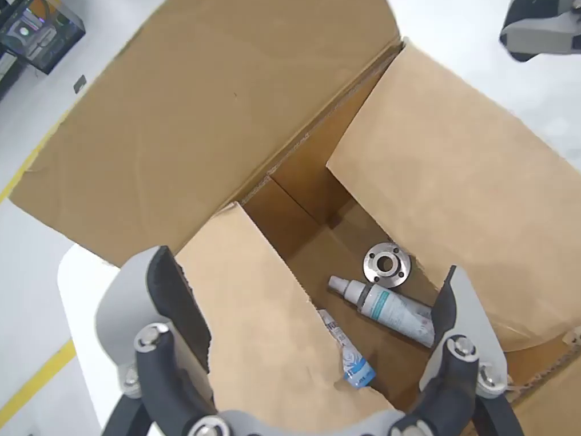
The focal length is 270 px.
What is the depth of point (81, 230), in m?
0.206
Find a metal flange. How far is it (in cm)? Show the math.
Pixel: (386, 263)
Endpoints: (364, 256), (410, 272)
Span in the image = √((410 - 364)² + (272 - 256)²) = 49 px
True span ≈ 5.4 cm
Depth = focal length · true span / span in the image = 270 · 5.4 / 49 = 29.8 cm
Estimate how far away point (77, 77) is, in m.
1.755
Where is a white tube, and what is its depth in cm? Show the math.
Pixel: (383, 305)
Endpoints: (377, 322), (393, 291)
Span in the image = √((393 - 377)² + (322 - 291)²) = 35 px
True span ≈ 3.8 cm
Depth = focal length · true span / span in the image = 270 · 3.8 / 35 = 29.3 cm
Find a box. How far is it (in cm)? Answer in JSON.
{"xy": [217, 94], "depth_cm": 18.9}
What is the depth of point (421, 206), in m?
0.225
